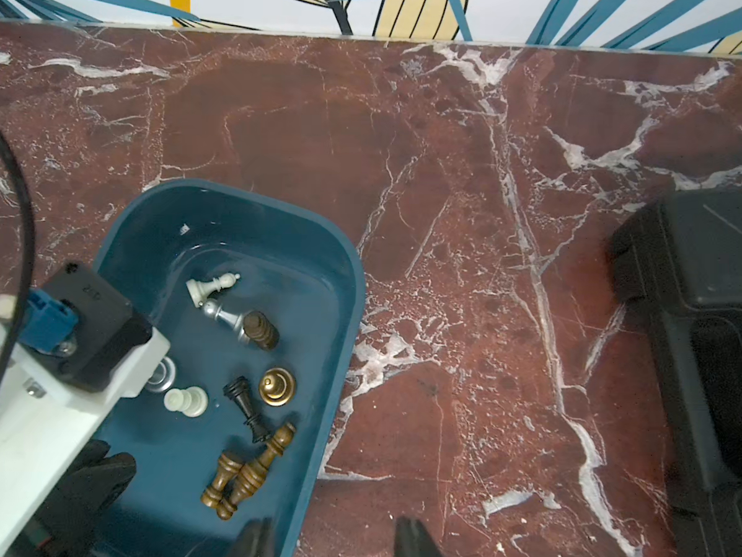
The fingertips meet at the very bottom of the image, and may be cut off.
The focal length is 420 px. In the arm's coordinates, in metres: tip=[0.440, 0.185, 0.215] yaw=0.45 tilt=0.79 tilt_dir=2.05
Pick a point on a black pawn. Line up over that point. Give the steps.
Black pawn: pixel (235, 392)
Spot straight below the gripper: (340, 482)
Offset right in the picture ~ -0.070 m
Offset up in the picture ~ 0.053 m
Picture right, in the arm's axes = (cos(yaw), sin(yaw)) = (cos(0.45), sin(0.45)) = (0.900, 0.435)
Picture up, in the arm's axes = (-sin(yaw), cos(yaw)) = (-0.435, 0.900)
Move = offset right * picture right + offset up * picture up = -0.070 * (0.900, 0.435) + 0.053 * (-0.435, 0.900) = (-0.086, 0.017) m
Goal = tip + move = (0.440, 0.185) + (-0.086, 0.017) = (0.354, 0.202) m
Distance to move = sqrt((-0.086)**2 + 0.017**2) = 0.088 m
Lined up to begin with (within 0.02 m)? 0.088 >= 0.02, so no
